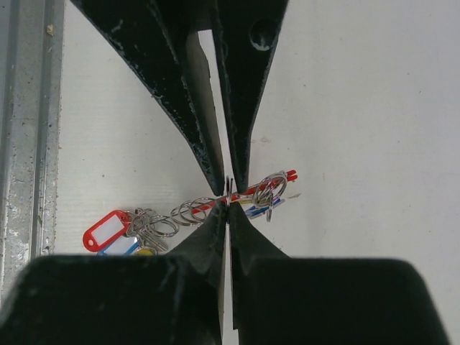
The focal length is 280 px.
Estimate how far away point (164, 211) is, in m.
0.269
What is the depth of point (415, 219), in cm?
32.5
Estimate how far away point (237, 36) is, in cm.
7.3
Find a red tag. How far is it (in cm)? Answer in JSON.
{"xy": [113, 224], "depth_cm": 25.7}
